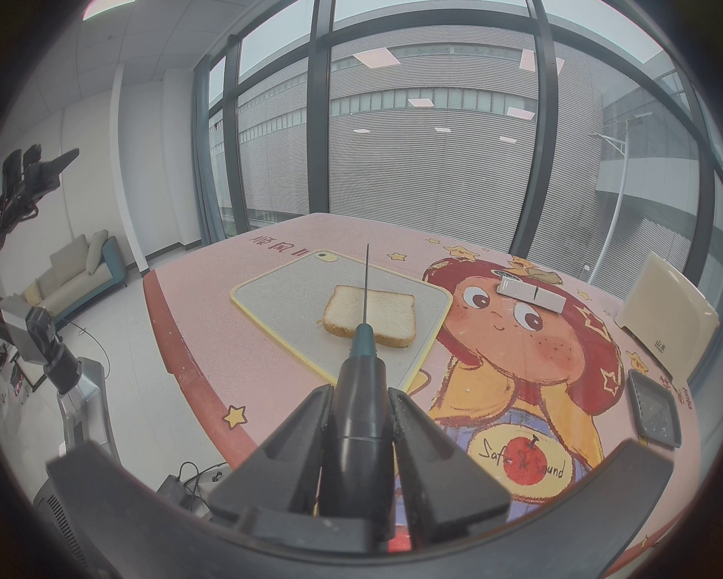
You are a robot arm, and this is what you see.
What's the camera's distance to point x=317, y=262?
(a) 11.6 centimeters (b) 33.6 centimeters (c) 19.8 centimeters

(b) 33.6 centimeters

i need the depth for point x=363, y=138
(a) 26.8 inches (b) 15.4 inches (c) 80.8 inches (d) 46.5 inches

(d) 46.5 inches

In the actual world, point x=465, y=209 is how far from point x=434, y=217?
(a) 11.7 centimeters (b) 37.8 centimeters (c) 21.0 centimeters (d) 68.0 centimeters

(c) 21.0 centimeters

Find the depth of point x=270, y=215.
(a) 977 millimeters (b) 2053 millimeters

(b) 2053 millimeters

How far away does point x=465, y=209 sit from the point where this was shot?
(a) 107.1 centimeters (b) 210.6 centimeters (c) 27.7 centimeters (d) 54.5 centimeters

(a) 107.1 centimeters

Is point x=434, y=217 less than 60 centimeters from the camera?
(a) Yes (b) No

(b) No

